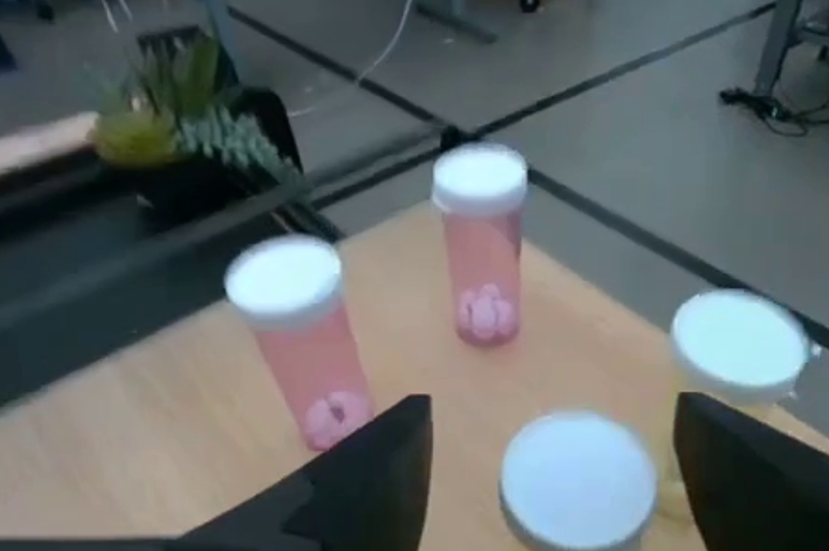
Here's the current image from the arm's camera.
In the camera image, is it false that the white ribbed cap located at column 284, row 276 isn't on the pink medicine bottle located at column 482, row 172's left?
yes
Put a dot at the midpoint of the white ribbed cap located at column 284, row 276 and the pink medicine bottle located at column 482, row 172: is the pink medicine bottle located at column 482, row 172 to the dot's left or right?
right
